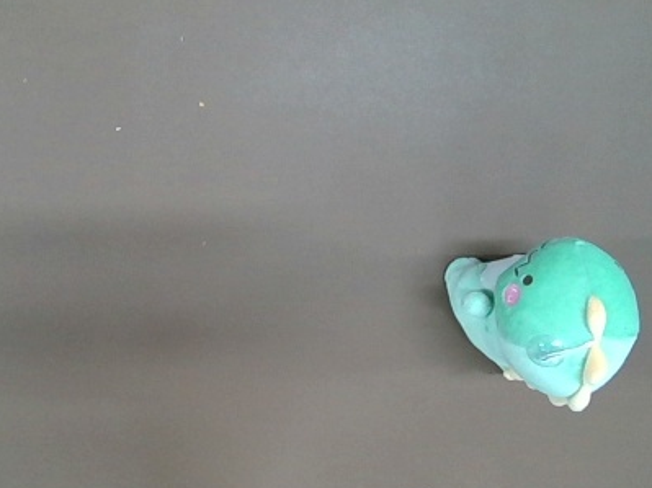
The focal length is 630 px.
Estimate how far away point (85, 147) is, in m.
0.614
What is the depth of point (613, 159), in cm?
60.4
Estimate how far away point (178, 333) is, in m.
0.654
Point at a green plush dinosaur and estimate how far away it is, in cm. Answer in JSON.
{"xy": [544, 317], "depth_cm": 46.8}
